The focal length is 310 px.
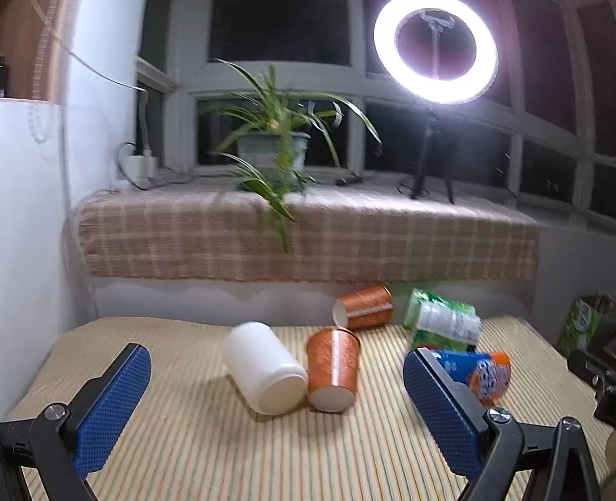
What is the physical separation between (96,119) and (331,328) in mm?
600

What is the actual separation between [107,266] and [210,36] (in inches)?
40.97

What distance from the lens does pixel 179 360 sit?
0.372 meters

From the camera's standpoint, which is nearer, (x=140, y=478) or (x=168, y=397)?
(x=140, y=478)

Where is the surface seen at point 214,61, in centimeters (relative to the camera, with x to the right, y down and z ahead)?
(-35.3, -76.8, 101.7)

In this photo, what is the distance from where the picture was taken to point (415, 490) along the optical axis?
0.685 ft

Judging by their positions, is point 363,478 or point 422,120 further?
point 422,120

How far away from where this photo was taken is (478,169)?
1306mm

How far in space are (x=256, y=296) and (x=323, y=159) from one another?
86.3cm

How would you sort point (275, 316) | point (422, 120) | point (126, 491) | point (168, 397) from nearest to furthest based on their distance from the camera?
point (126, 491) → point (168, 397) → point (275, 316) → point (422, 120)

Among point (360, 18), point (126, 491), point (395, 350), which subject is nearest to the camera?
point (126, 491)

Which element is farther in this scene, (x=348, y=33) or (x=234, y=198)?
(x=348, y=33)

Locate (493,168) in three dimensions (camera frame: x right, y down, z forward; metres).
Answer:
(0.956, -0.418, 1.312)

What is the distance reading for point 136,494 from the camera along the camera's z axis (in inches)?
6.77

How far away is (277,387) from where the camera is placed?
28.3 centimetres

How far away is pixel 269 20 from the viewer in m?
0.995

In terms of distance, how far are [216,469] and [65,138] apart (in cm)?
55.8

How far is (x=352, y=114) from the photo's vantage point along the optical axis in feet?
3.796

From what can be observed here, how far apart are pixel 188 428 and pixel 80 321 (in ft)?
1.195

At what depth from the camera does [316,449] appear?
0.261 m

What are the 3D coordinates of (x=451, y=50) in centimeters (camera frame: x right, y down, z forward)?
(31.7, -42.1, 49.1)

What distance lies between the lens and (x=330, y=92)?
1101 millimetres

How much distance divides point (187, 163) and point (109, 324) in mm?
850
